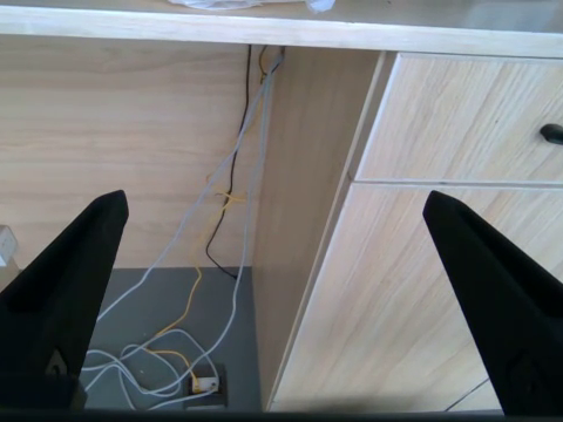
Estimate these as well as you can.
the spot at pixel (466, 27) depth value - 11 in
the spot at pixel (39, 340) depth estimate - 3 in
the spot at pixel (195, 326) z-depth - 43 in
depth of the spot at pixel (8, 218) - 40 in
